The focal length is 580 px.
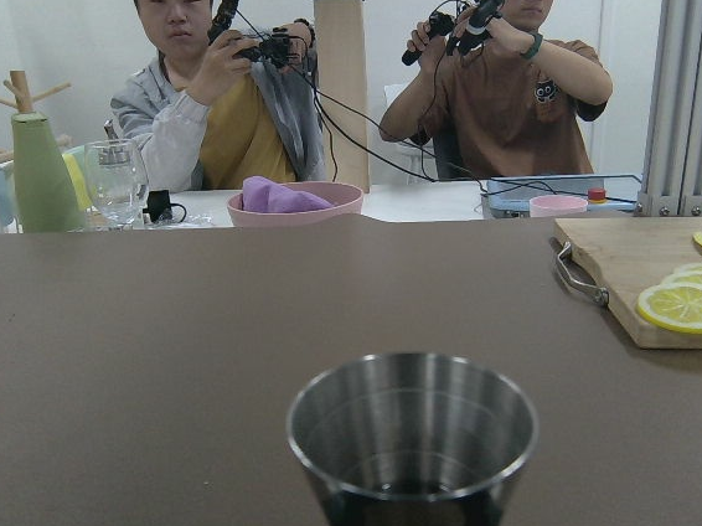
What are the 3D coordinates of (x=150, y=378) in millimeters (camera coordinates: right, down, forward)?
(-122, 71, 354)

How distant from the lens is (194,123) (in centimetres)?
126.9

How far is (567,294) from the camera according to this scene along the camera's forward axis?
0.436 m

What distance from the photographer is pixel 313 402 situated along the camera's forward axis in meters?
0.123

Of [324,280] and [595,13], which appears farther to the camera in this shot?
[595,13]

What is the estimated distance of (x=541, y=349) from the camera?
36.1cm

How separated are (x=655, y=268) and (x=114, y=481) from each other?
1.268 feet

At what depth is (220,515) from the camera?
24.5cm

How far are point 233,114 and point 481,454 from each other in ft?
4.695

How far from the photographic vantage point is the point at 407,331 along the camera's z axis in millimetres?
394

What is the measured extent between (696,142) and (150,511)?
579 millimetres

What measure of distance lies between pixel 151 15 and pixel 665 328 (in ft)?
4.086

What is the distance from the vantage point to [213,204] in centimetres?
120.3

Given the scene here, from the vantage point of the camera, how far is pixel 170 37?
1275 millimetres

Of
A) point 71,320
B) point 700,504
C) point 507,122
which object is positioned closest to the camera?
point 700,504

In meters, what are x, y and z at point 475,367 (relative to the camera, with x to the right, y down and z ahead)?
(0.027, 0.023, 0.127)

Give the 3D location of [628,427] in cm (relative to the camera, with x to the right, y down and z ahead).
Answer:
(13.7, 8.2, 28.4)

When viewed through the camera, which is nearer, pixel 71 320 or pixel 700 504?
pixel 700 504

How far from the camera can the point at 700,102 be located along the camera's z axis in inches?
21.78

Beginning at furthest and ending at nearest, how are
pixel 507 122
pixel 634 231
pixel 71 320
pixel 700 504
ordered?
pixel 507 122, pixel 634 231, pixel 71 320, pixel 700 504

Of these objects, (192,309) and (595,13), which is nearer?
(192,309)

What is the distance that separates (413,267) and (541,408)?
0.227 m

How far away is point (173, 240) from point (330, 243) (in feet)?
0.586
